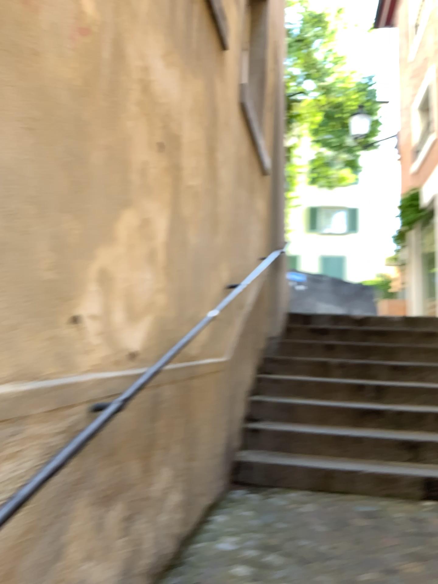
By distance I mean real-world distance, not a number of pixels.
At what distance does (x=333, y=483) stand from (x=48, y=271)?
252cm

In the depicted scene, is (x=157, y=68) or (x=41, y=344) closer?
(x=41, y=344)

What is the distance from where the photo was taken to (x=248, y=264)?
4074 millimetres

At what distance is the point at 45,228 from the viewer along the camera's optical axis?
1104 mm

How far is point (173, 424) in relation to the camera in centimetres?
198

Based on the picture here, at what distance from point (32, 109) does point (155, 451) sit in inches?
47.7

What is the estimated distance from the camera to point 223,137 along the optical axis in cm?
300

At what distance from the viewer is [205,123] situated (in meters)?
2.54

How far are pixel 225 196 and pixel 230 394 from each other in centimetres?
127

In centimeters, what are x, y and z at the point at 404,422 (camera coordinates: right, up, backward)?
(132, -95, -353)

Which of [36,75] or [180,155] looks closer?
[36,75]

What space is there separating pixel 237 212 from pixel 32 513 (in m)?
2.77

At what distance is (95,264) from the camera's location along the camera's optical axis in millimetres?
1343

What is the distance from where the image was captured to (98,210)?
4.43 ft

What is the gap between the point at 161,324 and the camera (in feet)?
6.12

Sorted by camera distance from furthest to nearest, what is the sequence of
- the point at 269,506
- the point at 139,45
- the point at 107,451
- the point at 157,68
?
the point at 269,506, the point at 157,68, the point at 139,45, the point at 107,451

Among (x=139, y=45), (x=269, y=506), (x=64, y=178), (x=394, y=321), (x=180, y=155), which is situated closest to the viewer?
(x=64, y=178)

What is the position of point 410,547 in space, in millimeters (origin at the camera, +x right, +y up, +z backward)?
(838, -1130, -2154)

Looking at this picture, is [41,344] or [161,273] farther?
[161,273]

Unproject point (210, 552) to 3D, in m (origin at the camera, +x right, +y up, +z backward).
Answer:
(-0.04, -1.08, -2.03)

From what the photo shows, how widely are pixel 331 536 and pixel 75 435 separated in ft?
5.22

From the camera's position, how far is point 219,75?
2.85m

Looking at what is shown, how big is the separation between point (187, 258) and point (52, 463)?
131 cm
